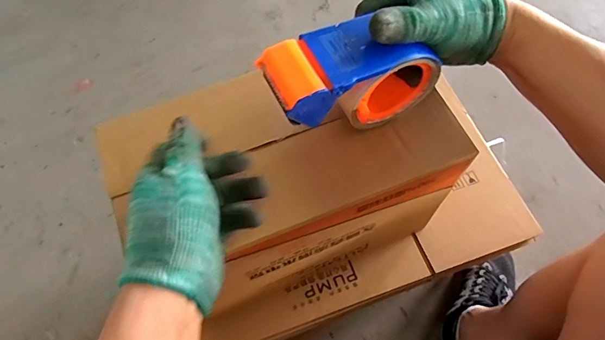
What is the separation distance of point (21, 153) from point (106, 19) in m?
0.449

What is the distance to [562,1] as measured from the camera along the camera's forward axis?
3.979ft

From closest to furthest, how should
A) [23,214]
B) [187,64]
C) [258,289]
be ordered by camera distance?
[258,289], [23,214], [187,64]

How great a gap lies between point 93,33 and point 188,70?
0.314 meters

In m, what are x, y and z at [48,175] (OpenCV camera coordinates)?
(-0.635, 0.014, 1.008)

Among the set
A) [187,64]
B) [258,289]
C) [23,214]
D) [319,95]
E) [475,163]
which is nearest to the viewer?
[319,95]

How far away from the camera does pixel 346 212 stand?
377 mm

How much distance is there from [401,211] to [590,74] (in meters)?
0.256

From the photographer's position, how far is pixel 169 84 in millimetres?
1094

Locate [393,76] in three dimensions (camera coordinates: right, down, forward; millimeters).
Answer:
(87, -89, 387)

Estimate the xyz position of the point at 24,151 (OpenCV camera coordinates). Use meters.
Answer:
(-0.714, -0.047, 1.035)

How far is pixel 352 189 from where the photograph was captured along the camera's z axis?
0.377 m

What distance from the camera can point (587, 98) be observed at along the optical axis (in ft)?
1.024

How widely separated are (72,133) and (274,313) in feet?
2.654

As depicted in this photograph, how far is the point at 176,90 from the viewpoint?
109.4cm

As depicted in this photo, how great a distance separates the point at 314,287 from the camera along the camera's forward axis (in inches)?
21.28

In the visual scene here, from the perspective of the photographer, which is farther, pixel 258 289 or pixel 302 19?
pixel 302 19

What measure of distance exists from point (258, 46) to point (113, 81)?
1.331 ft

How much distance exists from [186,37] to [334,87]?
3.191ft

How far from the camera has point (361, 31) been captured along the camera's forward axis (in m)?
0.318

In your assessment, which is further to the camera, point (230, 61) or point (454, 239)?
point (230, 61)

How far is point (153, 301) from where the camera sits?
0.790ft

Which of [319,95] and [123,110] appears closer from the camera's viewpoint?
[319,95]
